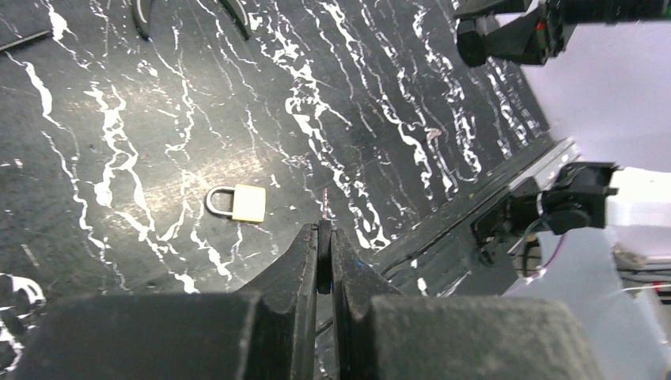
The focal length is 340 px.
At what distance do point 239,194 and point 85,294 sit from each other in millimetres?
152

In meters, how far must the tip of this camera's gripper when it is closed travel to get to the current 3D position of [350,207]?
0.27

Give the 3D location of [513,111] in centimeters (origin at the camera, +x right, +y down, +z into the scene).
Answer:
(34.3, -15.3, 63.4)

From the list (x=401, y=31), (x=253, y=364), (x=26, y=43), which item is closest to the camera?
(x=253, y=364)

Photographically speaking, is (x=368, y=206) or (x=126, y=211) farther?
(x=368, y=206)

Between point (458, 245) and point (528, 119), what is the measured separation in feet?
1.10

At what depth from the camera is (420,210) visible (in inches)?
18.50

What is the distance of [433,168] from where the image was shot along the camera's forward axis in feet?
1.64

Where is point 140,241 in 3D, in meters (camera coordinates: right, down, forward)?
(-0.169, 0.043, 0.304)

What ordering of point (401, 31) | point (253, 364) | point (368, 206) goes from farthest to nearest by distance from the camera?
point (401, 31), point (368, 206), point (253, 364)

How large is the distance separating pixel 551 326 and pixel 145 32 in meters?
0.41

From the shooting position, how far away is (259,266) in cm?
34.9

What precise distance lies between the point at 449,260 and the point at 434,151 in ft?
0.52

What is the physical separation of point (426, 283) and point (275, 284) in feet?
1.33

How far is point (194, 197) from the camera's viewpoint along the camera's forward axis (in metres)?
0.33

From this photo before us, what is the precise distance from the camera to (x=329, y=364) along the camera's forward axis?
363 mm

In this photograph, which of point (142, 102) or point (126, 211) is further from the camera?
point (142, 102)

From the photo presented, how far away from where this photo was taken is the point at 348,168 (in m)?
0.43

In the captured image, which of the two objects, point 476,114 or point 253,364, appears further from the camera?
point 476,114

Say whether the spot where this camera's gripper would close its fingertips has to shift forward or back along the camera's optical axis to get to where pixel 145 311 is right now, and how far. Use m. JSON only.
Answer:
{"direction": "back", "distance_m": 0.116}

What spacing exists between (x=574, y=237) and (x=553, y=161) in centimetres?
15.1

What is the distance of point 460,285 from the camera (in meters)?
0.47

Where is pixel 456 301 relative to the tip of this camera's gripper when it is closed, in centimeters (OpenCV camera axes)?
(1.5, -0.7, -11.5)

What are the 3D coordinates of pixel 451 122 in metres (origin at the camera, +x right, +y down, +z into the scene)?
(0.194, -0.113, 0.543)

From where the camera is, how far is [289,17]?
0.43 m

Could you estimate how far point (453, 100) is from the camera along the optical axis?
556mm

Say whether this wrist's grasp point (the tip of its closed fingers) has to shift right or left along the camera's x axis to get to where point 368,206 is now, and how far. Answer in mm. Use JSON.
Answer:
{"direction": "right", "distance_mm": 51}
